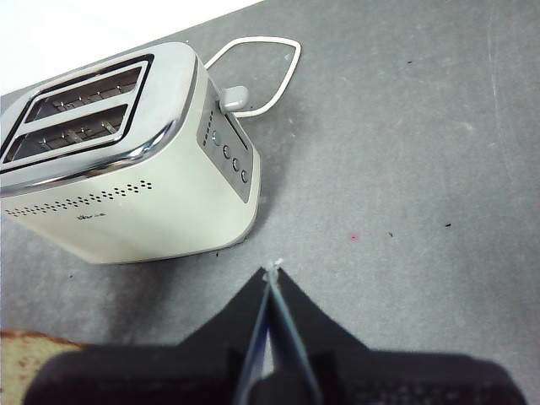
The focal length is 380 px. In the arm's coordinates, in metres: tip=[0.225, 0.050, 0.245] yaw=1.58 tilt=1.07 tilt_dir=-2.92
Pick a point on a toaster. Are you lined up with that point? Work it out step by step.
Toaster: at (130, 160)
Where the gripper would land if lowered vertically: (378, 403)
Offset right in the image ≈ -0.144 m
Offset up in the image ≈ 0.147 m
Image right, in the arm's axes = (cos(yaw), sin(yaw)) = (cos(1.58), sin(1.58)) = (-0.009, 1.000)
Image up, in the arm's axes = (-sin(yaw), cos(yaw)) = (-1.000, -0.009)
Move = offset right · image right + offset up · image up = -0.144 · (-0.009, 1.000) + 0.147 · (-1.000, -0.009) = (-0.146, -0.145) m
Goal = tip + move = (0.225, 0.050) + (-0.146, -0.145) = (0.079, -0.095) m
Length of the move = √((-0.146)² + (-0.145)²) = 0.206 m
Lined up (within 0.02 m)? 0.206 ≥ 0.02, so no
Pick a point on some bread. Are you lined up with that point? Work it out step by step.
Bread: at (27, 349)
Where the gripper would land if lowered vertically: (378, 403)
Offset right in the image ≈ -0.180 m
Offset up in the image ≈ 0.007 m
Image right, in the arm's axes = (cos(yaw), sin(yaw)) = (cos(1.58), sin(1.58)) = (-0.009, 1.000)
Image up, in the arm's axes = (-sin(yaw), cos(yaw)) = (-1.000, -0.009)
Move = offset right · image right + offset up · image up = -0.180 · (-0.009, 1.000) + 0.007 · (-1.000, -0.009) = (-0.005, -0.180) m
Goal = tip + move = (0.225, 0.050) + (-0.005, -0.180) = (0.220, -0.130) m
Length of the move = √((-0.005)² + (-0.180)²) = 0.180 m
Lined up (within 0.02 m)? 0.180 ≥ 0.02, so no
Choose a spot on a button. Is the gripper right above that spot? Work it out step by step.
Button: at (216, 138)
Where the gripper would land if lowered vertically: (378, 403)
Offset right in the image ≈ -0.098 m
Offset up in the image ≈ 0.204 m
Image right, in the arm's axes = (cos(yaw), sin(yaw)) = (cos(1.58), sin(1.58)) = (-0.009, 1.000)
Image up, in the arm's axes = (-sin(yaw), cos(yaw)) = (-1.000, -0.009)
Move = offset right · image right + offset up · image up = -0.098 · (-0.009, 1.000) + 0.204 · (-1.000, -0.009) = (-0.203, -0.100) m
Goal = tip + move = (0.225, 0.050) + (-0.203, -0.100) = (0.022, -0.050) m
Length of the move = √((-0.203)² + (-0.100)²) = 0.226 m
Lined up (within 0.02 m)? 0.226 ≥ 0.02, so no
